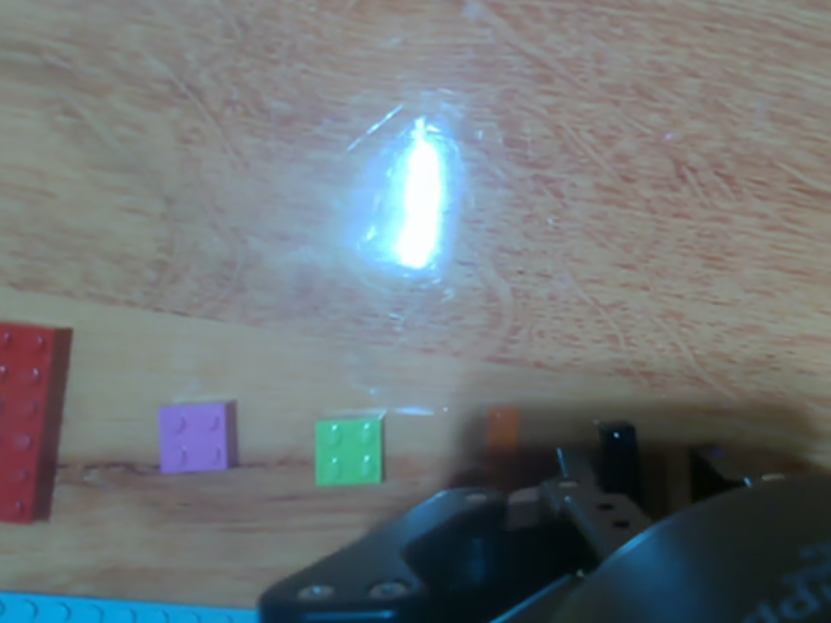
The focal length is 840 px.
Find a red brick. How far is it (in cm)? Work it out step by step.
Pixel: (17, 421)
Edge pixels: (5, 521), (30, 324)
Size in the image = √((30 - 5)² + (521 - 324)²) = 199 px
Physical size ≈ 4.8 cm
Depth = focal length × physical size / size in the image = 840 × 4.8 / 199 = 20.3 cm
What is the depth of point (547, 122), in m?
0.225
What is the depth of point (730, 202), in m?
0.228
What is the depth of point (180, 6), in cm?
22.0
